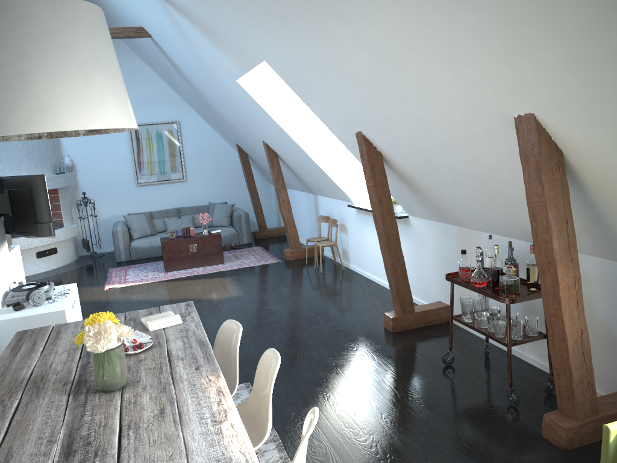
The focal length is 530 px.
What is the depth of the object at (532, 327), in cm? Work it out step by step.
Opposite edges: (531, 315), (531, 336)
Actual span: about 14.2 cm
Span in the image = 336 - 315 = 21 px
Distance from the camera = focal length * actual span / span in the image = 530 * 14.2 / 21 = 358.4 cm
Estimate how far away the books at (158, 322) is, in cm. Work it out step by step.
Opposite edges: (144, 324), (180, 315)
Actual span: about 23.5 cm
Span in the image = sqrt((180 - 144)^2 + (324 - 315)^2) = 37 px
Distance from the camera = focal length * actual span / span in the image = 530 * 23.5 / 37 = 336.6 cm
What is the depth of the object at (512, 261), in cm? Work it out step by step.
Opposite edges: (509, 243), (512, 274)
Actual span: about 21.9 cm
Span in the image = sqrt((512 - 509)^2 + (274 - 243)^2) = 31 px
Distance from the camera = focal length * actual span / span in the image = 530 * 21.9 / 31 = 374.4 cm
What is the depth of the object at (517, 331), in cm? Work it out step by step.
Opposite edges: (517, 320), (516, 341)
Actual span: about 13.6 cm
Span in the image = sqrt((517 - 516)^2 + (341 - 320)^2) = 21 px
Distance from the camera = focal length * actual span / span in the image = 530 * 13.6 / 21 = 343.2 cm
